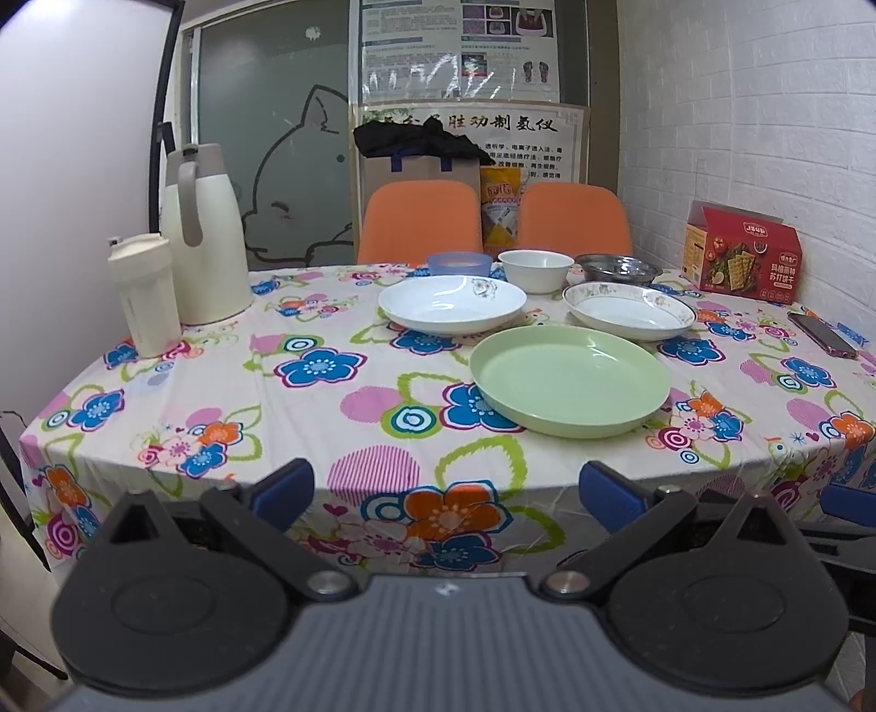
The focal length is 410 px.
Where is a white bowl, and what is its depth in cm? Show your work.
Pixel: (535, 269)
Endpoints: (503, 269), (567, 275)
Apparent span = √((567 − 503)² + (275 − 269)²) = 64 px
True span ≈ 9.3 cm
Depth = focal length × true span ÷ apparent span = 410 × 9.3 ÷ 64 = 59.6 cm
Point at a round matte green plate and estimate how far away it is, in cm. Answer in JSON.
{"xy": [569, 380], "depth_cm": 36.5}
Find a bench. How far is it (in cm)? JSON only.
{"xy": [163, 395], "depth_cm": 33.7}
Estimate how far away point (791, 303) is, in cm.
59.1
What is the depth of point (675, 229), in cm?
108.5
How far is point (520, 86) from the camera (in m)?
1.325
